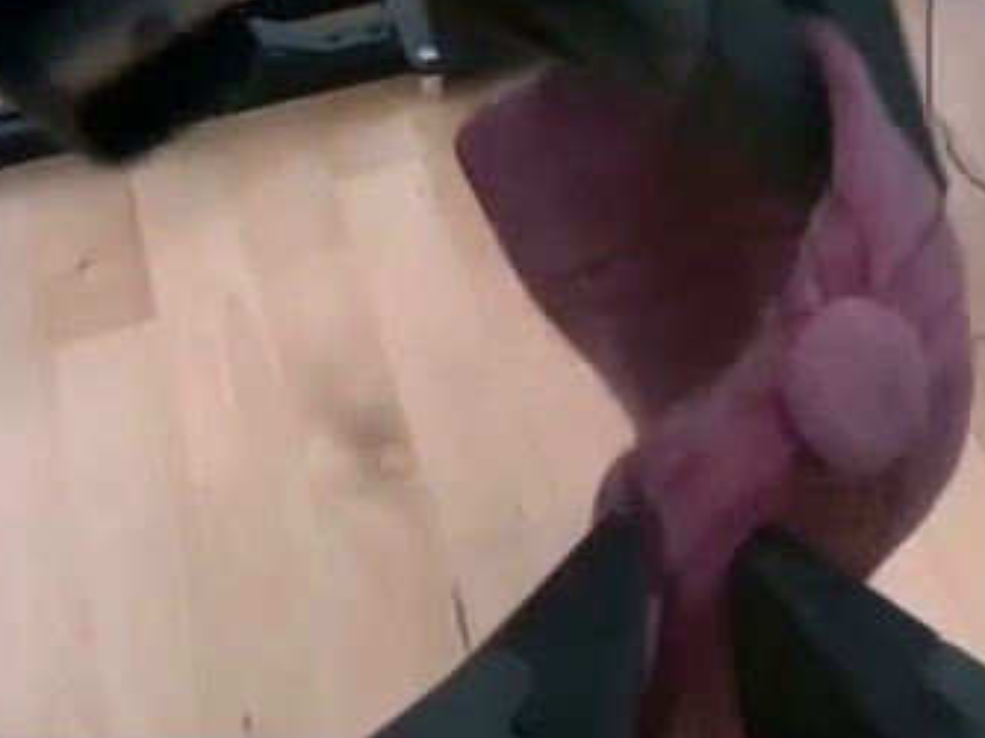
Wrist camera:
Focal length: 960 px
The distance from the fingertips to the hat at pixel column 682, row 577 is 0.5 centimeters.
